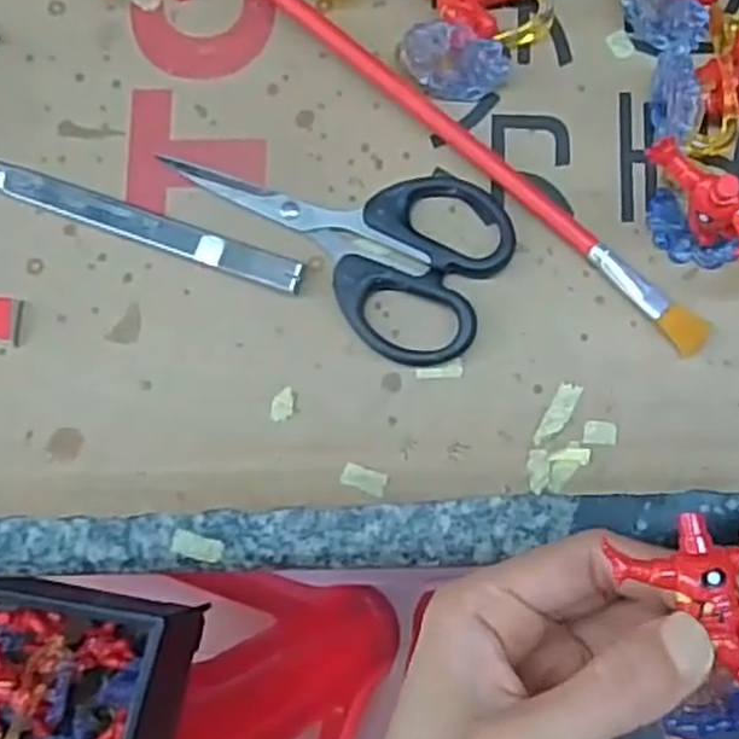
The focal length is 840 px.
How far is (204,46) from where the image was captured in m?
0.331

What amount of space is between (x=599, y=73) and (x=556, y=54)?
0.69 inches

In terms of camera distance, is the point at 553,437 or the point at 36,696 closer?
the point at 553,437

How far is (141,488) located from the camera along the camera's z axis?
30.9 centimetres

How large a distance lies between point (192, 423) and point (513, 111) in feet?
0.523

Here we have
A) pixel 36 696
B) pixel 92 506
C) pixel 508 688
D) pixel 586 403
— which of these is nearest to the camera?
pixel 508 688

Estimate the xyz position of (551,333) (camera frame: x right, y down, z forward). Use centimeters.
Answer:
(6.5, -1.3, 28.9)

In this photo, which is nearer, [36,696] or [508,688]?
[508,688]

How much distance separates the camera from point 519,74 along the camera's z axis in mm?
307

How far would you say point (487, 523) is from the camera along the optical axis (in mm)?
291

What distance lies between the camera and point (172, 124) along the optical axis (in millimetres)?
328

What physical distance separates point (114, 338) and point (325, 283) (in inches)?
3.01

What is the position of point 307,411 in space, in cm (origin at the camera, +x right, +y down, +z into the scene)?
(-1.9, 1.4, 30.3)

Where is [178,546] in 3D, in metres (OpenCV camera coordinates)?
(-0.063, 0.061, 0.312)

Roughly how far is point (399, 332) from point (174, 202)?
0.094 meters

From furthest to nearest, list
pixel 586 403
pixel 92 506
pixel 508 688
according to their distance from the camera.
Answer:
pixel 92 506
pixel 586 403
pixel 508 688

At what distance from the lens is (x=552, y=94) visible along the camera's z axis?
0.993 feet

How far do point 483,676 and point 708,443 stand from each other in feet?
0.379

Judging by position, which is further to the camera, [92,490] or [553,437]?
[92,490]

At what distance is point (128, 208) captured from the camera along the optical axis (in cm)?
32.4

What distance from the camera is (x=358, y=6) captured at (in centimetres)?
32.1

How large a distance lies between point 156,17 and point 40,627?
0.350 meters

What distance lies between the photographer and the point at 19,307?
0.325m
